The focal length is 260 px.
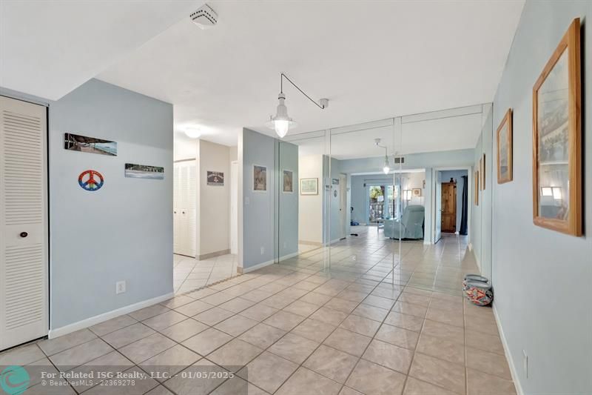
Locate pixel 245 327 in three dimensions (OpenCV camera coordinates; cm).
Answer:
(-51, 131, 258)

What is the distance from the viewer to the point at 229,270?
4703mm

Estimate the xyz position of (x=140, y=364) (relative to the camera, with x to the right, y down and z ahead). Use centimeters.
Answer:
(-122, 131, 201)

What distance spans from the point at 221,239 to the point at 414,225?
5.24 m

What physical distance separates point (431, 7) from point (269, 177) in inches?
152

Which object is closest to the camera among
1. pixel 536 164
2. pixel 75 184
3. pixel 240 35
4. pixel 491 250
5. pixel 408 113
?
pixel 536 164

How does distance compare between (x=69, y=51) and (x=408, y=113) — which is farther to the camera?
(x=408, y=113)

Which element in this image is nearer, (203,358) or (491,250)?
(203,358)

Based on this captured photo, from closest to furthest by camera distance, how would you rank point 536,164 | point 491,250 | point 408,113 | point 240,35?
point 536,164
point 240,35
point 491,250
point 408,113

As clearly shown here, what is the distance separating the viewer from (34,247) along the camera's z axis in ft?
7.68

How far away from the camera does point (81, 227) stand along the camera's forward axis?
258cm

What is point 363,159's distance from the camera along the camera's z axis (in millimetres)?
7211

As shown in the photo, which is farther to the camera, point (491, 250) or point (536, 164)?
point (491, 250)

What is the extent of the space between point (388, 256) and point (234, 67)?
4841 mm

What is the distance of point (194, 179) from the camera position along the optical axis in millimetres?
5582

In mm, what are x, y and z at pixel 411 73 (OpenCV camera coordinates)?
(1166, -1253, 2598)

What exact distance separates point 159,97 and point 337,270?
3853mm

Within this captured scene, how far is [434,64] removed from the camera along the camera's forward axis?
2426mm

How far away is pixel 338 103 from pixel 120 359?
3.52 meters

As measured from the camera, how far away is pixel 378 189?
11.2 meters

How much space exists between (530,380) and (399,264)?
10.4 ft

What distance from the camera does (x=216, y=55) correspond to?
2254 millimetres

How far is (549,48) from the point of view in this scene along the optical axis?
1.23 meters
